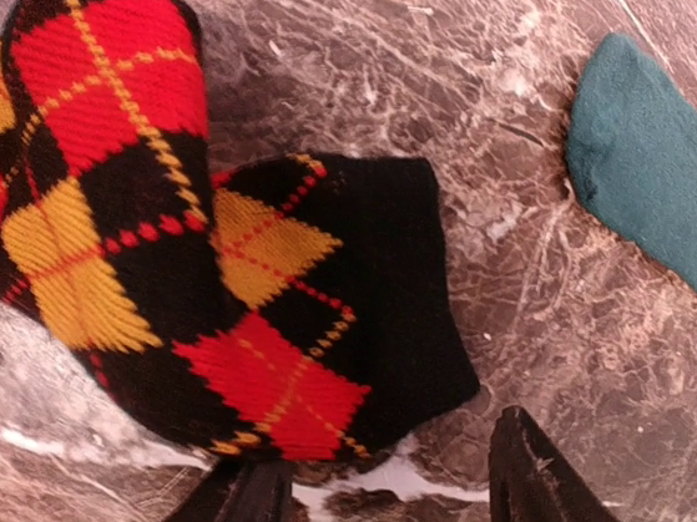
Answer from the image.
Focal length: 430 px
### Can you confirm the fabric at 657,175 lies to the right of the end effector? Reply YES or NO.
YES

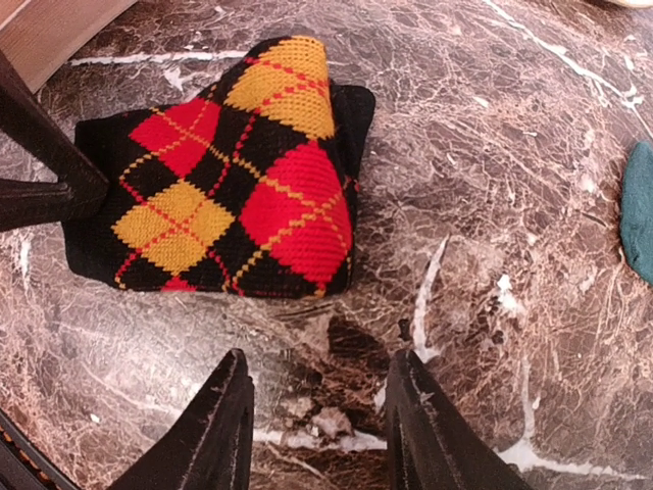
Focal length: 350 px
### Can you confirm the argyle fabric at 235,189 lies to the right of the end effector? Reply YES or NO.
NO

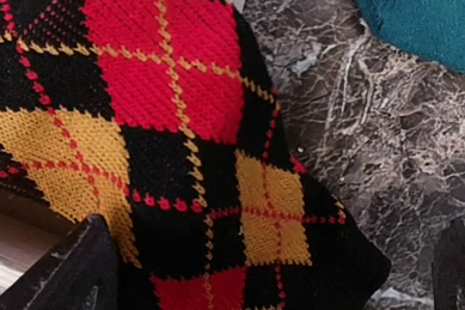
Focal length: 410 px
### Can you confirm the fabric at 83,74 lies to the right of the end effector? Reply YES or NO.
NO

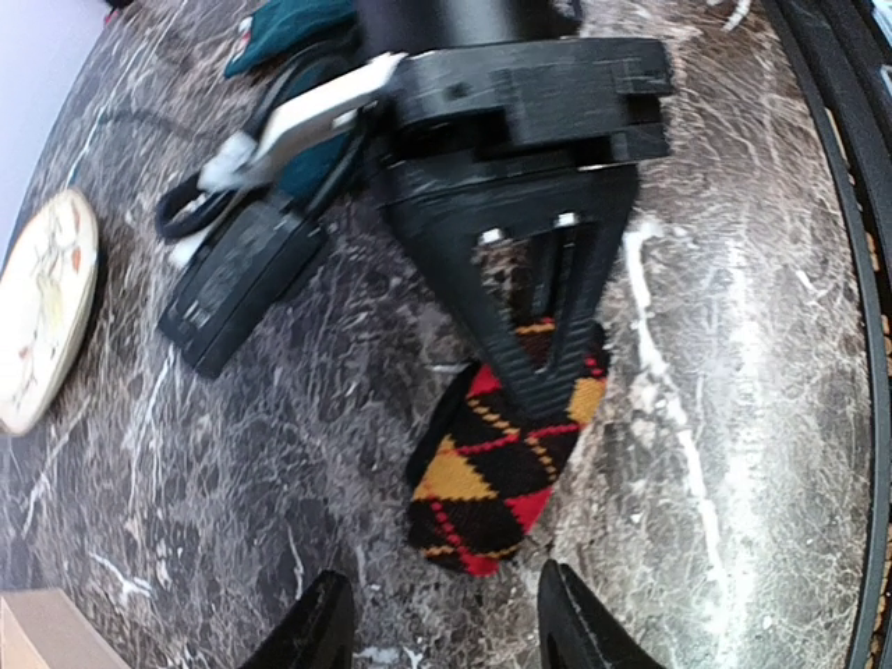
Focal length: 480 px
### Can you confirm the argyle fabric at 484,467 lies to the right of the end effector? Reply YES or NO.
YES

